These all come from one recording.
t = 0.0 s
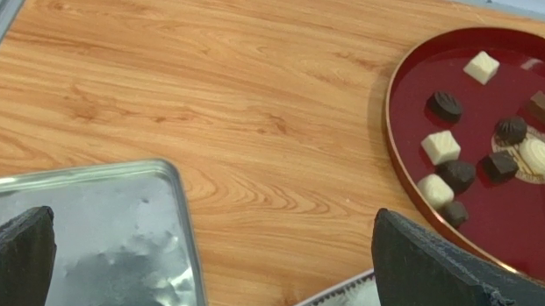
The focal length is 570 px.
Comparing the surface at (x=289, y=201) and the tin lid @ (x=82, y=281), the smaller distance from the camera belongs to the tin lid @ (x=82, y=281).
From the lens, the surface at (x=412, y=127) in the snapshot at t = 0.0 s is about 57.9 centimeters away.
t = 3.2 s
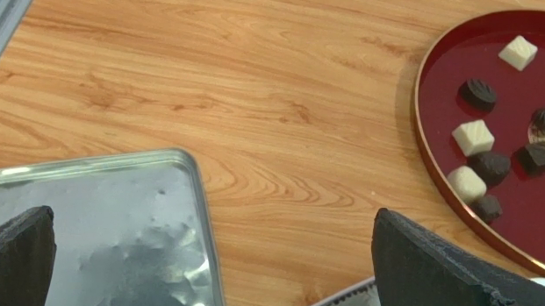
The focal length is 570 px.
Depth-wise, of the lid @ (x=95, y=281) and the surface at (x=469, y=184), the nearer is the lid @ (x=95, y=281).
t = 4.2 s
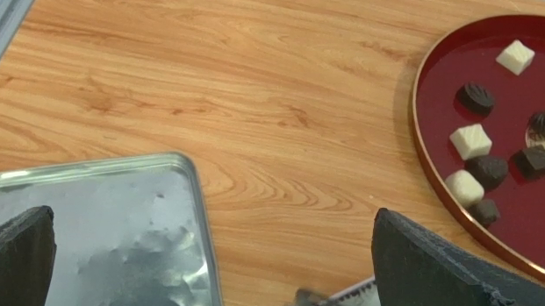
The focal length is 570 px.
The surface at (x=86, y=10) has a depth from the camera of 56.8 centimeters.
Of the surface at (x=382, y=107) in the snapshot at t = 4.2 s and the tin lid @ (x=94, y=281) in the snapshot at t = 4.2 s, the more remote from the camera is the surface at (x=382, y=107) in the snapshot at t = 4.2 s.
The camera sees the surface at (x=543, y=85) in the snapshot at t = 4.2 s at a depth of 60.0 centimeters.
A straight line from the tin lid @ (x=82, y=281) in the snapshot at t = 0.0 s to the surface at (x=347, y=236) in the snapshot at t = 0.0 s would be 22.6 centimeters long.
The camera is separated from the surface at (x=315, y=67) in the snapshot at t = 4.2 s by 57.2 centimeters.
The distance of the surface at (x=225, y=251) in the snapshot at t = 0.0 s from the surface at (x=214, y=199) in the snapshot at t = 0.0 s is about 4.9 centimeters.
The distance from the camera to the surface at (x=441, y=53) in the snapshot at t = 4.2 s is 59.2 centimeters.
